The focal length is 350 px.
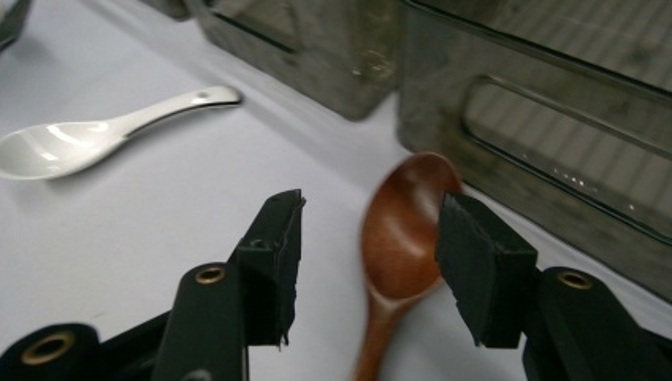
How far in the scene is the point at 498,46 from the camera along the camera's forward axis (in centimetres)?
10.3

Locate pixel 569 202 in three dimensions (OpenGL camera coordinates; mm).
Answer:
(86, -4, -126)

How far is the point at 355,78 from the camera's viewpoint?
0.168 m

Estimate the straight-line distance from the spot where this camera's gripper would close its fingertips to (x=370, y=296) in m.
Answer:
0.044

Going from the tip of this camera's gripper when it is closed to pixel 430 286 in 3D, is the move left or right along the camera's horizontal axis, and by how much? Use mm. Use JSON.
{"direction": "right", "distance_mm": 27}

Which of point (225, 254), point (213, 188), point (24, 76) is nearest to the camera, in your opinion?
point (225, 254)

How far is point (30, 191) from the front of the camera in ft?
0.653

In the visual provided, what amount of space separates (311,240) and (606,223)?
0.114 m

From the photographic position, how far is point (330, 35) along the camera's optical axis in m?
0.153

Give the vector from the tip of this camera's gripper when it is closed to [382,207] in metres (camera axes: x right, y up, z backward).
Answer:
(0.012, -0.001, -0.037)

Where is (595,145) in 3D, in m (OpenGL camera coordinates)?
(0.123, 0.021, -0.162)

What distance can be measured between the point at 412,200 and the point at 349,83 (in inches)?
2.64

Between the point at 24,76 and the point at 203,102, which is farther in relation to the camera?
the point at 24,76

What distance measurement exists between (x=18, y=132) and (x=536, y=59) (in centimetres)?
25.5

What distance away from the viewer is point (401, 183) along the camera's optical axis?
0.498ft

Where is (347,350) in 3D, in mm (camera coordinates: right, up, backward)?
(5, -62, -133)

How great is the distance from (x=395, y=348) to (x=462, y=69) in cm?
10.5

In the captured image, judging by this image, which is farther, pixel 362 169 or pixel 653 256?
pixel 362 169

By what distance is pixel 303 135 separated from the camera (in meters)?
0.192

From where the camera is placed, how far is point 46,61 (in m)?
0.267

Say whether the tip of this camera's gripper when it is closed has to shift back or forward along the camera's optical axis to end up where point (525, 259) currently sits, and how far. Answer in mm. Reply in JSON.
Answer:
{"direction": "back", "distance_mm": 47}

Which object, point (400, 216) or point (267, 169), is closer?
point (400, 216)

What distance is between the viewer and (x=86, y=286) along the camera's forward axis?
16.3cm

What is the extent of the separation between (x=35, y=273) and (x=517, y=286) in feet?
0.698

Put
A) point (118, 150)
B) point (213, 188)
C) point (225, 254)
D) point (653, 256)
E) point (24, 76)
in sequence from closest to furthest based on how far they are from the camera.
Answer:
point (653, 256) < point (225, 254) < point (213, 188) < point (118, 150) < point (24, 76)

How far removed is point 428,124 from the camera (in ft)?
0.493

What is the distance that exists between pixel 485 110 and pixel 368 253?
0.335 feet
